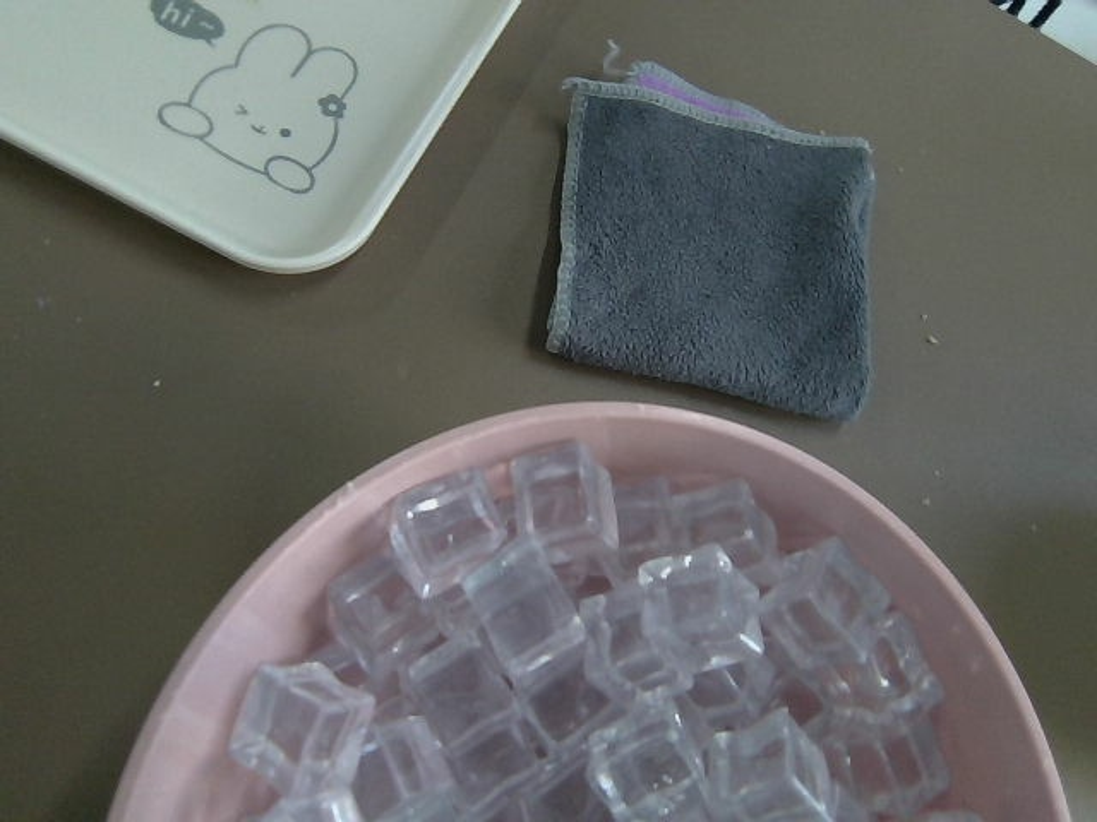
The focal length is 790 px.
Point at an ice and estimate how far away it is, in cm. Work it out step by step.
Pixel: (302, 723)
Endpoints: (240, 709), (359, 748)
Size in the image = sqrt((359 - 240)^2 + (748 - 709)^2) = 125 px
True size: about 2.8 cm
Distance from the camera = focal length * true size / size in the image = 790 * 2.8 / 125 = 17.7 cm
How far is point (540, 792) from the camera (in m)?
0.193
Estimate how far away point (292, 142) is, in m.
0.290
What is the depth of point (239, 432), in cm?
25.9
